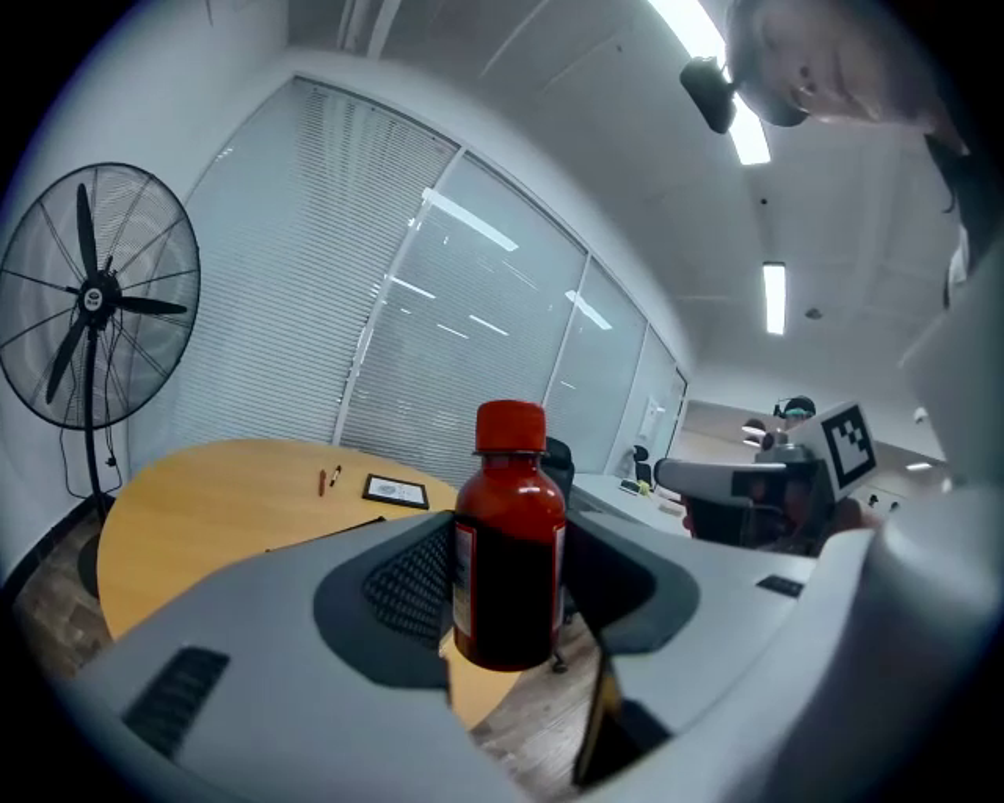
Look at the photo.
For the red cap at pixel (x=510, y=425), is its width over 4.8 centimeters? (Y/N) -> N.
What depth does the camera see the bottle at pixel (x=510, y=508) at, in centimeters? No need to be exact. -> 7
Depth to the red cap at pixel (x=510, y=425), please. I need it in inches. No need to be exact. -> 3
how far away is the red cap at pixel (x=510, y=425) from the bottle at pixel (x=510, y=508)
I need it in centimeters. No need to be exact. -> 3
